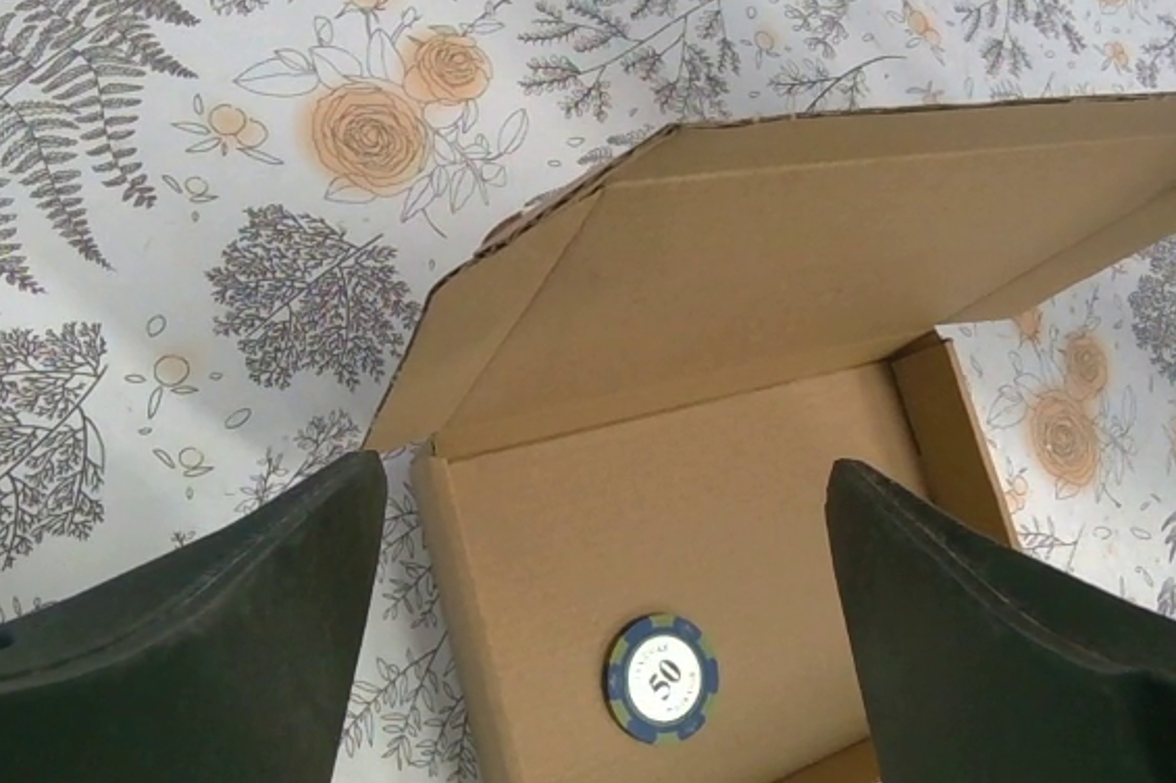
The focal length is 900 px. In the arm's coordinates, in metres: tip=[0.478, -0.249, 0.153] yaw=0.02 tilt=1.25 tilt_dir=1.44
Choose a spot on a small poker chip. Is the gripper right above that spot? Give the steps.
Small poker chip: pixel (665, 661)
Where the gripper would land: (448, 553)
Error right in the image ≈ 0.078 m
Error up in the image ≈ -0.028 m
Image right, in the arm's axes = (cos(yaw), sin(yaw)) = (cos(0.02), sin(0.02)) = (1.000, 0.020)
Image up, in the arm's axes = (-sin(yaw), cos(yaw)) = (-0.020, 1.000)
Move = error right · image right + error up · image up = 0.078 · (1.000, 0.020) + (-0.028) · (-0.020, 1.000) = (0.079, -0.026) m
Target = tip + move = (0.478, -0.249) + (0.079, -0.026) = (0.557, -0.275) m
Length of the move = √(0.079² + (-0.026)²) = 0.083 m
Lined up (within 0.02 m)? 0.083 ≥ 0.02, so no
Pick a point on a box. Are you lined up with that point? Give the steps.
Box: pixel (675, 344)
Where the gripper would land: (448, 553)
Error right in the image ≈ 0.043 m
Error up in the image ≈ 0.050 m
Image right, in the arm's axes = (cos(yaw), sin(yaw)) = (cos(0.02), sin(0.02)) = (1.000, 0.020)
Image up, in the arm's axes = (-sin(yaw), cos(yaw)) = (-0.020, 1.000)
Move = error right · image right + error up · image up = 0.043 · (1.000, 0.020) + 0.050 · (-0.020, 1.000) = (0.042, 0.051) m
Target = tip + move = (0.478, -0.249) + (0.042, 0.051) = (0.520, -0.198) m
Length of the move = √(0.042² + 0.051²) = 0.066 m
Lined up (within 0.02 m)? 0.066 ≥ 0.02, so no
